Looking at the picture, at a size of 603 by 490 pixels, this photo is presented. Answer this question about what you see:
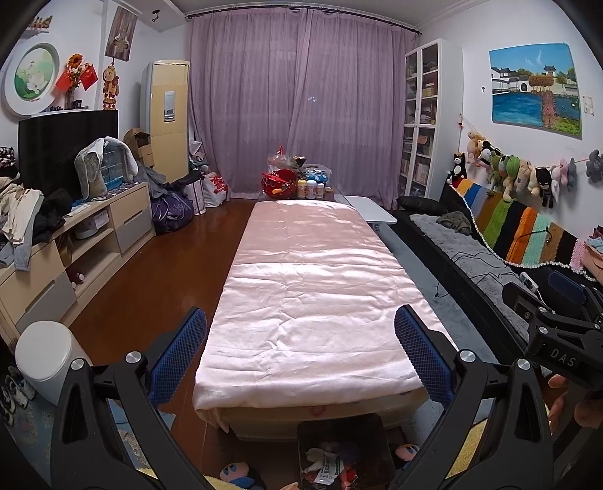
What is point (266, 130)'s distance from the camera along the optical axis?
7.728 feet

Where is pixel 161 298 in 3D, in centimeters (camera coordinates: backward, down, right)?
(-107.0, 30.0, -76.2)

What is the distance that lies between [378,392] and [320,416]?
6.79 inches

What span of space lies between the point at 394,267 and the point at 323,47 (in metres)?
2.565

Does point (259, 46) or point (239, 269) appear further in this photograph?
point (259, 46)

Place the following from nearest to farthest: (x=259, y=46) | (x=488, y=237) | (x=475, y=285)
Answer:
(x=475, y=285), (x=488, y=237), (x=259, y=46)

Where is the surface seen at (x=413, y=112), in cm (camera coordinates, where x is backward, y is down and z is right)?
(-207.5, -145.9, 124.1)

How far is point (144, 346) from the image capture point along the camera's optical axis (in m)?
0.769

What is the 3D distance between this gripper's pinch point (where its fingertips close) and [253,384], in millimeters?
299

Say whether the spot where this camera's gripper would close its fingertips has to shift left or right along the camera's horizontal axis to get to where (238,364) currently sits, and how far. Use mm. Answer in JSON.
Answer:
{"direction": "left", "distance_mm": 116}

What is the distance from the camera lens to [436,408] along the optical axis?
0.563m

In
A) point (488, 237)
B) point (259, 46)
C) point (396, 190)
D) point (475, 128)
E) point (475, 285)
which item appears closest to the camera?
point (475, 285)

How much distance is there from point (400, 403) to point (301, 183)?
1.197m

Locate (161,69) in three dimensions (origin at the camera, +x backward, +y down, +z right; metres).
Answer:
(-1.449, -1.681, -1.365)

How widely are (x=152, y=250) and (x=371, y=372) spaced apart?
1.718 m

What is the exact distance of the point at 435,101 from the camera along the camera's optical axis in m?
1.662

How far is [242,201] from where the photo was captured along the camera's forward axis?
263.3 cm

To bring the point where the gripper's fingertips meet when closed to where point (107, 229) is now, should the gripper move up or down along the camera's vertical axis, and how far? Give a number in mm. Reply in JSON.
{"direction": "up", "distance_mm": 124}

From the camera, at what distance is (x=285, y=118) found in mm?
2296

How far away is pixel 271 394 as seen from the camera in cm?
32.6

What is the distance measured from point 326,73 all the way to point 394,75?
0.840m

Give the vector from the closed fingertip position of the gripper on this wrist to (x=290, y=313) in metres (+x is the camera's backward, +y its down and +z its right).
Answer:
(-0.377, 0.124, -0.026)

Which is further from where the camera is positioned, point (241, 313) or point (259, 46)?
point (259, 46)

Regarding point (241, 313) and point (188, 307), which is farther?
point (188, 307)

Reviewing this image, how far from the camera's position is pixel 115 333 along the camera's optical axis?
0.784 meters

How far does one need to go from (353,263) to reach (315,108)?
2170mm

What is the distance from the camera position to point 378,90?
2.164m
